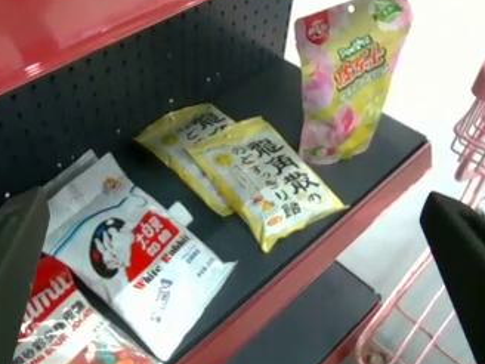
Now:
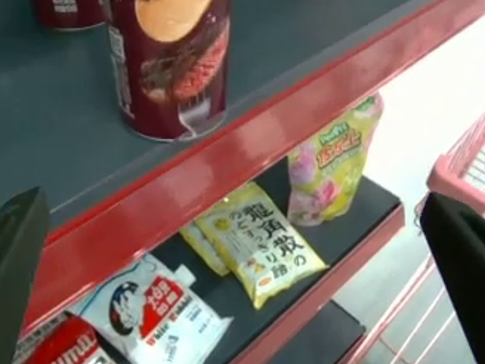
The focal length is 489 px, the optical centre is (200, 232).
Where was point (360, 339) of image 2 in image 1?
[375, 308]
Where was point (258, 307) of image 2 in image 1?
[266, 249]
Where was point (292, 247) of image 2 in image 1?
[305, 185]
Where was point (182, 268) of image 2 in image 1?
[177, 206]
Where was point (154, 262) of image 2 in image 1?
[144, 196]
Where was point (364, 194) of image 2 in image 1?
[385, 132]
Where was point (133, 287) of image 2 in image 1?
[119, 224]
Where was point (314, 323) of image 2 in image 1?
[324, 290]
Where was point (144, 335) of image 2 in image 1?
[131, 277]
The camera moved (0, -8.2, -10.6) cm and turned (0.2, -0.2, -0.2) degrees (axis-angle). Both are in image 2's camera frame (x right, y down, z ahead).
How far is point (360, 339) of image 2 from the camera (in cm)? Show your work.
Match in image 1: (375, 308)
Lens distortion: small
Corrected for the turn = (375, 308) rotated by (-0.2, 0.2, 0.2) degrees = (377, 310)
Parallax in y = 310 - 339 = -29 px
Pixels from centre = 310 - 232 = 78 px
Depth = (focal length * move down - pixels from centre * move ahead) / parallax = (489 * (-8.2) - 78 * (-10.6)) / (-29) = (-4009.8 - (-826.8)) / (-29) = -3183 / (-29) = 109.8 cm
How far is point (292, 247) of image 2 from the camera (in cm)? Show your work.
Match in image 1: (305, 185)
Lens distortion: small
Corrected for the turn = (305, 185) rotated by (-0.2, 0.2, 0.2) degrees = (307, 187)
Parallax in y = 187 - 247 = -60 px
Pixels from centre = 187 - 232 = -45 px
Depth = (focal length * move down - pixels from centre * move ahead) / parallax = (489 * (-8.2) - (-45) * (-10.6)) / (-60) = (-4009.8 - 477) / (-60) = -4486.8 / (-60) = 74.8 cm
